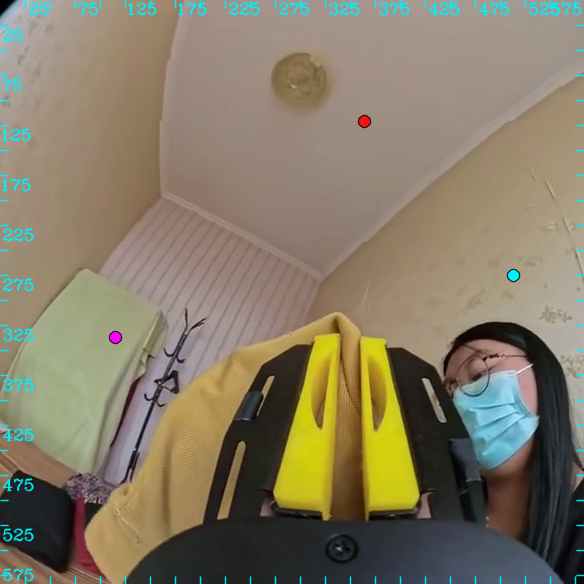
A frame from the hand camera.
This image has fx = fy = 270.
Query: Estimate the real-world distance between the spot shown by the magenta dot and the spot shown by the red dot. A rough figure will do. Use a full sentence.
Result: Between the spot shown by the magenta dot and the spot shown by the red dot, the distance is 2.4m.
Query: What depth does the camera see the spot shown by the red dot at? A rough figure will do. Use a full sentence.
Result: The camera is separated from the spot shown by the red dot by 1.6m.
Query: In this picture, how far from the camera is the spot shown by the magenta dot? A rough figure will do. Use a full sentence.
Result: Seen from the camera, the spot shown by the magenta dot lies at a depth of 1.9m.
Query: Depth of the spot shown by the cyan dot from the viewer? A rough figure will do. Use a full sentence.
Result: In camera coordinates, the spot shown by the cyan dot has a depth of 0.7m.
